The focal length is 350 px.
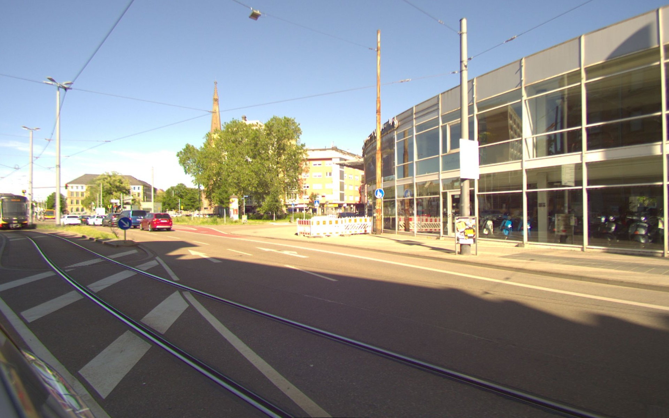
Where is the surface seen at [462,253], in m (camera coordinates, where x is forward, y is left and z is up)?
(11.65, -4.47, -1.50)

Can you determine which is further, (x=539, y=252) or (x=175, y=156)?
(x=175, y=156)

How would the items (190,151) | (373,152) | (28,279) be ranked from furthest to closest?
(190,151)
(373,152)
(28,279)

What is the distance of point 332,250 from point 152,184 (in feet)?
205

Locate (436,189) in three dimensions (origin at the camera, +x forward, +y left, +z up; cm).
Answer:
(1968, -604, 101)

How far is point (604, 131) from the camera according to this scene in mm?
21008

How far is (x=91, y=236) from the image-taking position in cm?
2293

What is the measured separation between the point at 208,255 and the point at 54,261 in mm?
4678

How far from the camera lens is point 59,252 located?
45.0 ft

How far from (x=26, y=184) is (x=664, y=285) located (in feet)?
216

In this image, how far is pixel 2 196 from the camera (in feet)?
116

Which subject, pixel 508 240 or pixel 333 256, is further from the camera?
pixel 508 240

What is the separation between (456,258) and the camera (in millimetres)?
10871

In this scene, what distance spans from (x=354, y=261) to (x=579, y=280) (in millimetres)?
5748

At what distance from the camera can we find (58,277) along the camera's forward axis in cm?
809

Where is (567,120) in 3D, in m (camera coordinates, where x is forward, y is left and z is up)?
(18.51, -12.66, 4.54)

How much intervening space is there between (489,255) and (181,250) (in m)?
12.0

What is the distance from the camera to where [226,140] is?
6847 cm

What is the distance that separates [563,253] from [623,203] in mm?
21847

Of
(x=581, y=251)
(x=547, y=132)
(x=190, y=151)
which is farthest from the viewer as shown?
(x=190, y=151)

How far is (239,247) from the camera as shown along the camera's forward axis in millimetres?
16434

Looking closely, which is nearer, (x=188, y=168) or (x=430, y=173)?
(x=430, y=173)

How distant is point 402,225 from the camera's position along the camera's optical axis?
23154mm
